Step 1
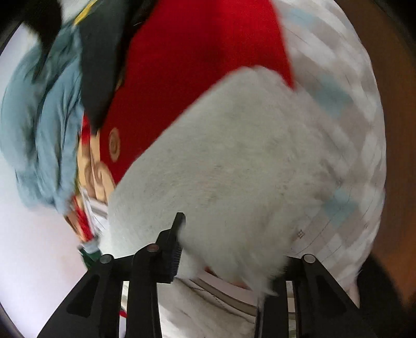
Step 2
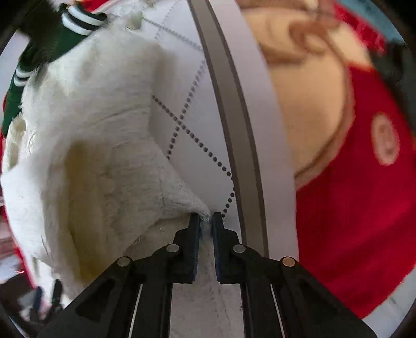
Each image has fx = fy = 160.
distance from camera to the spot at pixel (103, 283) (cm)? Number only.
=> 4
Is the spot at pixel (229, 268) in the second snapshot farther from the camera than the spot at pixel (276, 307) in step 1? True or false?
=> true
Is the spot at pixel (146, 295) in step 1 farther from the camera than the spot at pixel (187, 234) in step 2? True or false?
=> false
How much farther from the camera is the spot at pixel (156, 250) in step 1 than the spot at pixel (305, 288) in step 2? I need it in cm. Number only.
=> 3
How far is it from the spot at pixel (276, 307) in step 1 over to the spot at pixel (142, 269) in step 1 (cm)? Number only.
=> 6
